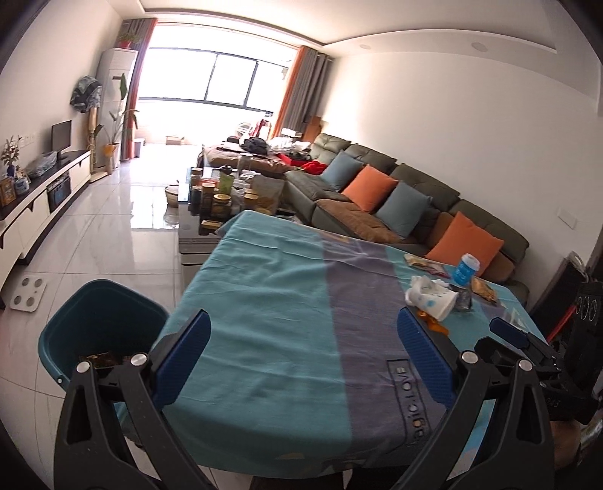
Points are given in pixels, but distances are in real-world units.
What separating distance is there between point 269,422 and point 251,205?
3.419 ft

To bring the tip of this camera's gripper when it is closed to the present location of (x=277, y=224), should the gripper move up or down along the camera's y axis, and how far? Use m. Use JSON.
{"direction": "up", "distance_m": 0.077}

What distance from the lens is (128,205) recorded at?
1.763m

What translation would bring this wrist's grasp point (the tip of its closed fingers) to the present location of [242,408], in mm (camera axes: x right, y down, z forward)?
(-57, 120, 40)

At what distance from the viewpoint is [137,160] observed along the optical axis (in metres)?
2.840

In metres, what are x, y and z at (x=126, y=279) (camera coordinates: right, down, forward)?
(-1.056, 0.212, 1.076)

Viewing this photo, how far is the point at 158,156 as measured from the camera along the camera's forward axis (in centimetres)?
318.4

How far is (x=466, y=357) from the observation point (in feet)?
0.201

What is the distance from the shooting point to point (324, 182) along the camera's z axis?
245.1cm

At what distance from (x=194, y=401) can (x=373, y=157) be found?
8.444ft

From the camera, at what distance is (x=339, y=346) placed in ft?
0.902

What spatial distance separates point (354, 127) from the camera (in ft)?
9.464

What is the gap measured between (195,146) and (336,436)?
17.472 ft

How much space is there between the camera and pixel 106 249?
119.9 centimetres

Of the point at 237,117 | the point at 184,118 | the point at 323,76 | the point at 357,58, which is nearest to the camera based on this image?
the point at 357,58

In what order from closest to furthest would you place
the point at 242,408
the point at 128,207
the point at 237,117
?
the point at 242,408
the point at 128,207
the point at 237,117

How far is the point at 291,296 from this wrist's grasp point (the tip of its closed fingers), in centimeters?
20.7

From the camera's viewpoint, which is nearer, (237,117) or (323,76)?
(323,76)

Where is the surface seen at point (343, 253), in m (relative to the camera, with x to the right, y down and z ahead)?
(0.087, 0.022, 0.492)

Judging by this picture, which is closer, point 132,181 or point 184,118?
point 132,181

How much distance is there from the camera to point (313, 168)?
2667mm

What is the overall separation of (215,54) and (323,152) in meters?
3.570

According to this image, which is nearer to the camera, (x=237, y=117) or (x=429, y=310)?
(x=429, y=310)

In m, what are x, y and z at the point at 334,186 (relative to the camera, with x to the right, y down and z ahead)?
(0.331, -0.600, 2.379)

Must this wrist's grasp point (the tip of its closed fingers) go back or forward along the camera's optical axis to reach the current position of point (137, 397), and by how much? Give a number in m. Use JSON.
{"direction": "back", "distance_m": 0.088}

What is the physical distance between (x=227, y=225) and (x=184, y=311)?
0.349 m

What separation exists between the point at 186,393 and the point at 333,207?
5.814 ft
